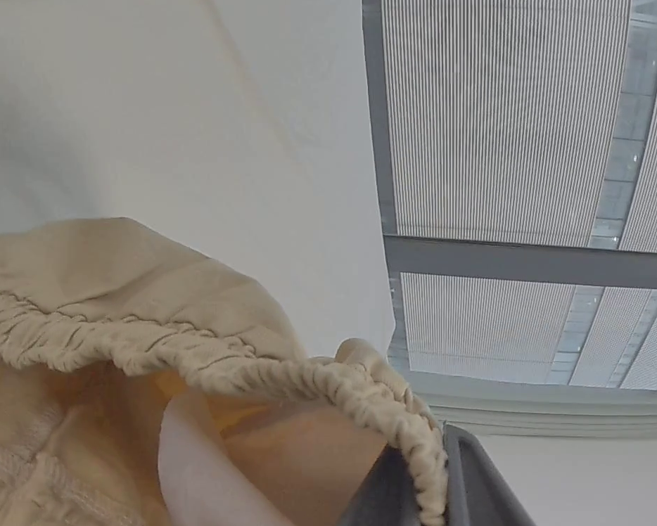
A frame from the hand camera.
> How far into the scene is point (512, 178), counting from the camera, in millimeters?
Approx. 1189 mm
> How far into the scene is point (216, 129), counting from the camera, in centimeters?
Approx. 50.1 cm
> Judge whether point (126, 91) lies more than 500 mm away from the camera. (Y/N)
N
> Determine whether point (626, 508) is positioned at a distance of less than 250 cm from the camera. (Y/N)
Y
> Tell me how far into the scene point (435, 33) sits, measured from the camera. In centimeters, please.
Approx. 98.7 cm
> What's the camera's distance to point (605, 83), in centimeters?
Approx. 85.2 cm
